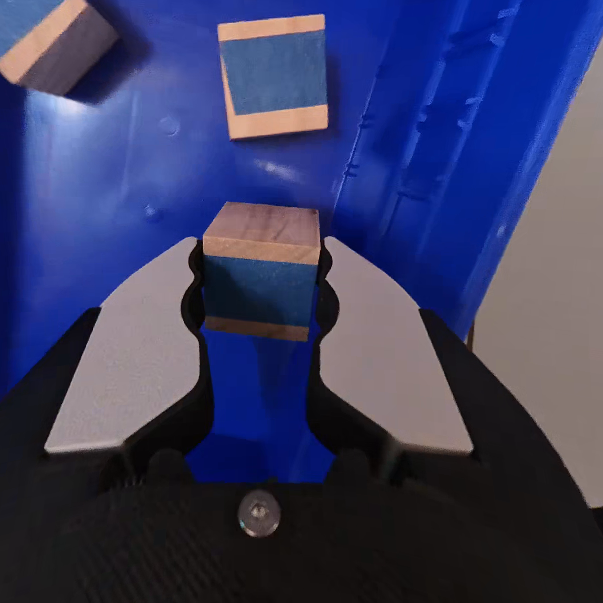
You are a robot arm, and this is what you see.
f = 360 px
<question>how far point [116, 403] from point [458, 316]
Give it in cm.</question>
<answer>About 9.2 cm</answer>
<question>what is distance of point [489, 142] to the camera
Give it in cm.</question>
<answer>About 10.3 cm</answer>
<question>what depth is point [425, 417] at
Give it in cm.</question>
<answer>About 7.3 cm</answer>
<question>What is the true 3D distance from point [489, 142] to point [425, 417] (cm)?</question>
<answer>About 7.9 cm</answer>
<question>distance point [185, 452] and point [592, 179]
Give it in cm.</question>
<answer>About 27.6 cm</answer>
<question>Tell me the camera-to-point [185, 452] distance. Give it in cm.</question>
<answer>About 7.7 cm</answer>
